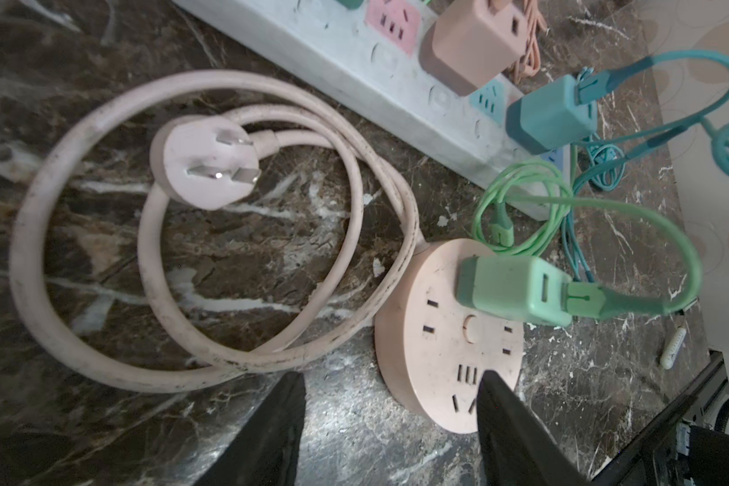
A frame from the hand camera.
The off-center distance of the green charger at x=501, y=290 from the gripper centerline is 5.7 cm to the right.
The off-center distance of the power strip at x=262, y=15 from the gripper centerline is 5.4 cm to the left.
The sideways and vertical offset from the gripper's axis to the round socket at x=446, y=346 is 3.3 cm to the right and 4.1 cm down.
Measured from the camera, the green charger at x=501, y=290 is 14.5 cm away.
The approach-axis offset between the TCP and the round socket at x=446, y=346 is 5.3 cm.
